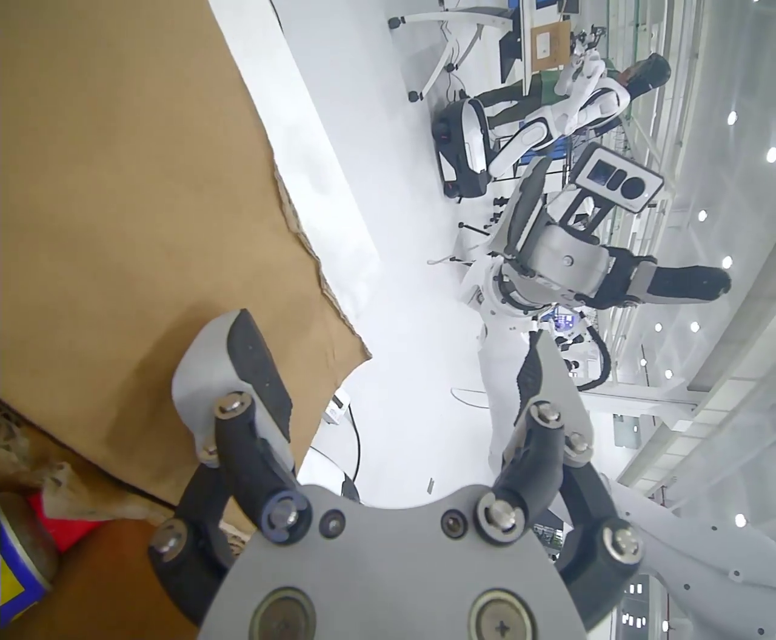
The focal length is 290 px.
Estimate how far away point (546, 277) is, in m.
0.220
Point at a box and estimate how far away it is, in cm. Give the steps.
Location: (550, 40)
Edge pixels: (549, 24), (552, 68)
Span in the image = √((552 - 549)² + (68 - 24)²) = 44 px
Physical span ≈ 23.1 cm
Depth = focal length · physical span / span in the image = 290 · 23.1 / 44 = 152.2 cm
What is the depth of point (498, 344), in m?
0.345
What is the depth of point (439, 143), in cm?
219.2
